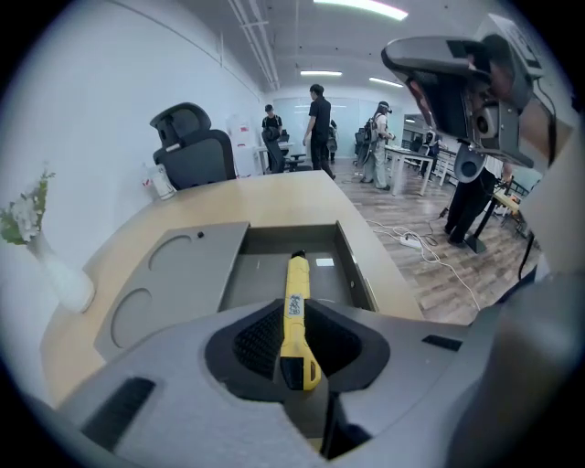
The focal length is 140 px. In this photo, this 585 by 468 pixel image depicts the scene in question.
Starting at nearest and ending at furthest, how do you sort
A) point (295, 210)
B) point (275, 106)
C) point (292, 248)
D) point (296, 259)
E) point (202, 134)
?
point (296, 259), point (292, 248), point (295, 210), point (202, 134), point (275, 106)

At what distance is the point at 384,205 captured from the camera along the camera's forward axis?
5.807 ft

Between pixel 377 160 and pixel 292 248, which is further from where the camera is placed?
pixel 377 160

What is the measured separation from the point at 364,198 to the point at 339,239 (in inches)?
84.13

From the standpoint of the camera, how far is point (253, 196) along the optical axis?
0.42 m

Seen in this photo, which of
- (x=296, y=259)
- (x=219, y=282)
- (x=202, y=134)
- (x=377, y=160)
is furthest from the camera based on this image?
(x=377, y=160)

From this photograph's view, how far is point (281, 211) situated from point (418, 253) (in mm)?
1406

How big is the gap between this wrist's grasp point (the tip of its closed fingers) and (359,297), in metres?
0.07

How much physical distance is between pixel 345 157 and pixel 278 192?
534.3 cm

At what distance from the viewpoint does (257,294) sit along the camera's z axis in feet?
0.52

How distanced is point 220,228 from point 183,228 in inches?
3.51

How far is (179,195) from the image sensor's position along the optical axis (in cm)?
57.9

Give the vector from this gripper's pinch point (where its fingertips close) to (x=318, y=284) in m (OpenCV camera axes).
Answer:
(0.026, 0.015, 0.056)

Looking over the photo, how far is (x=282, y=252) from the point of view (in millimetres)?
213

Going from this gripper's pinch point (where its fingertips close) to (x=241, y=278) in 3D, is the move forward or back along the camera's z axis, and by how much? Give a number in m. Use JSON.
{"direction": "forward", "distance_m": 0.068}

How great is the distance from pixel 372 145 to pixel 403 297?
280.5cm

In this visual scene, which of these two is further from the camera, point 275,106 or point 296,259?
point 275,106

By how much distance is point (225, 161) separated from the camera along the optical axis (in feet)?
1.89

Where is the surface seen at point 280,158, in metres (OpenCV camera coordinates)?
(-0.155, -0.963, 1.698)

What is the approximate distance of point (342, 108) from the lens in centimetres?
360.5

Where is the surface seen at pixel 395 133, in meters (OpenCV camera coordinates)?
(4.099, -3.860, 4.006)

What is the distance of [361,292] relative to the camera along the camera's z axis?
0.409 feet

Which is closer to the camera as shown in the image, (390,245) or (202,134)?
(202,134)

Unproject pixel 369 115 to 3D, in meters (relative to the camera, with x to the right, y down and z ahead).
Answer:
(2.790, -4.148, 3.674)

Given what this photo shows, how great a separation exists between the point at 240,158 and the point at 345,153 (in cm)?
429.4

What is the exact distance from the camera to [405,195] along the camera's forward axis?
2.00 metres

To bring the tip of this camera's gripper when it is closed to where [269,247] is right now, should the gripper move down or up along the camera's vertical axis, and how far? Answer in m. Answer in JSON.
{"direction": "up", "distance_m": 0.027}
